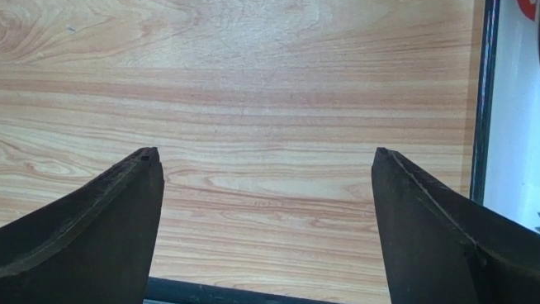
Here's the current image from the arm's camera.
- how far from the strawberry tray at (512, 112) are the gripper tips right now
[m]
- 0.125 m.
